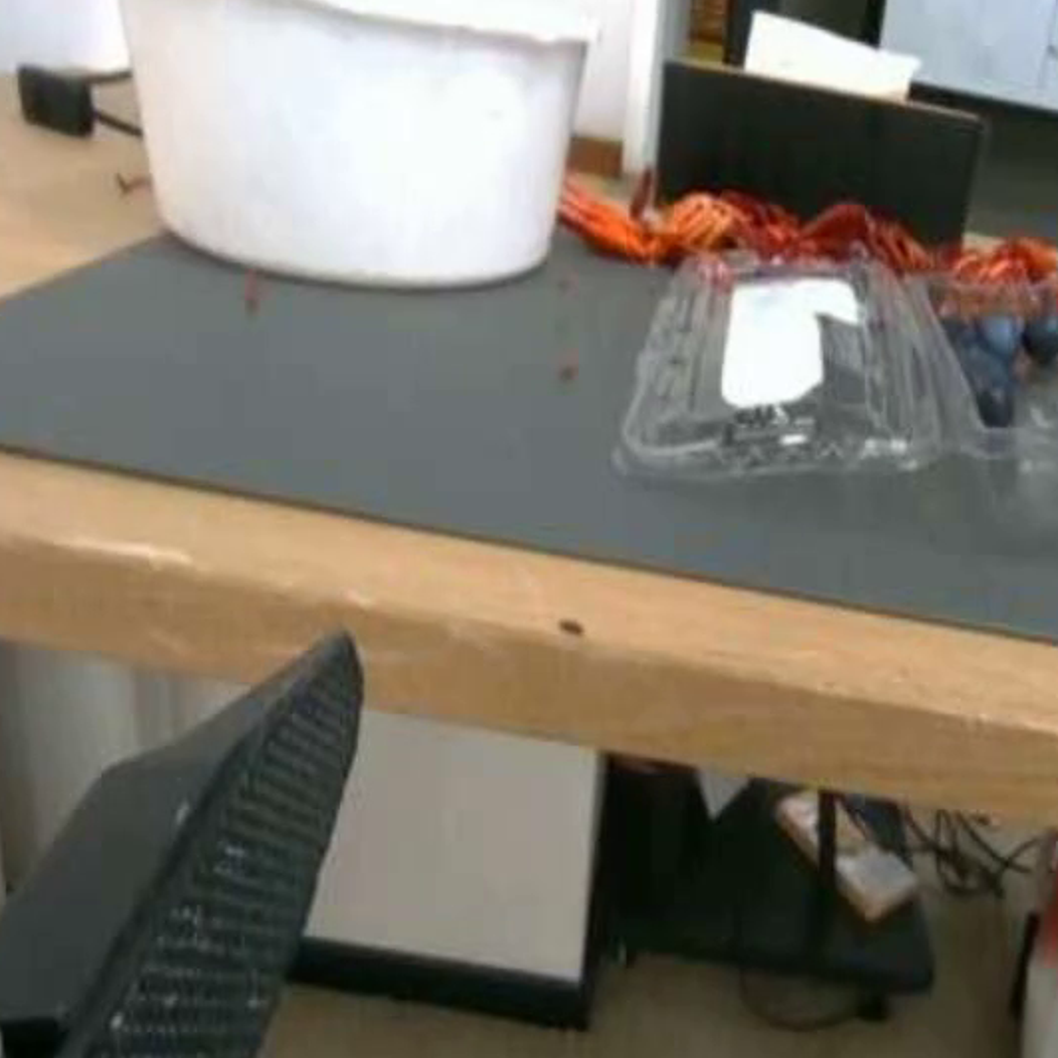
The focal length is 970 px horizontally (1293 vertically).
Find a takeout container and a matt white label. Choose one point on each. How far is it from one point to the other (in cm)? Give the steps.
Takeout container: at (347, 128), depth ~ 38.7 cm
Matt white label: at (770, 362), depth ~ 32.9 cm
Offset across the image ~ 18.3 cm
Depth offset = 38.7 - 32.9 = 5.8 cm
Straight-line distance = sqrt(offset across the image**2 + depth offset**2) = sqrt(18.3**2 + 5.8**2) = 19.2 cm
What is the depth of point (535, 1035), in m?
1.127
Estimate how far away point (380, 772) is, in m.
1.054
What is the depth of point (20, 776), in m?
1.053
